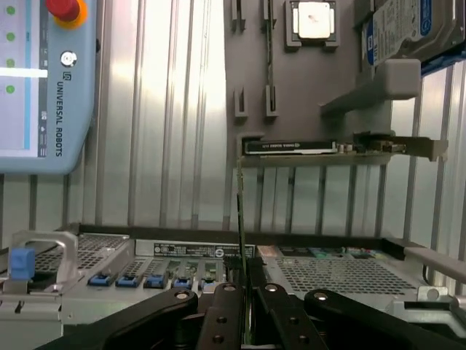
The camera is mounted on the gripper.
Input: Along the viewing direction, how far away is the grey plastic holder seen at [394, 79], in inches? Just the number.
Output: 8.5
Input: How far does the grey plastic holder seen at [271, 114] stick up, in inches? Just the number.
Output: 1.3
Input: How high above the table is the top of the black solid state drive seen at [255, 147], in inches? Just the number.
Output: 3.3
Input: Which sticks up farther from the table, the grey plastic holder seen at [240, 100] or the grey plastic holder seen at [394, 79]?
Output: grey plastic holder seen at [394, 79]
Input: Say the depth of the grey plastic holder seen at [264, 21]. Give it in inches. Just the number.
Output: 13.1
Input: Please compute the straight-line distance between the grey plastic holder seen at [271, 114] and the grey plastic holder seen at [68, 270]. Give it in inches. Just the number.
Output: 9.8
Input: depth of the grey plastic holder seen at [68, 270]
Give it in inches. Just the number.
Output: 8.6
